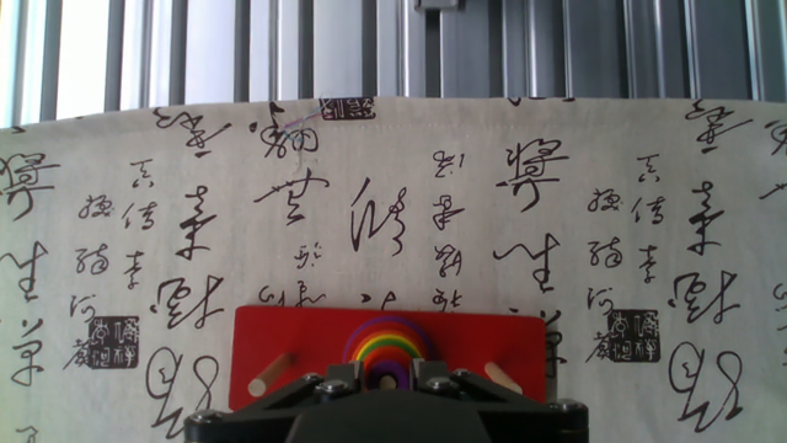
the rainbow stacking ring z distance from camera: 280 millimeters
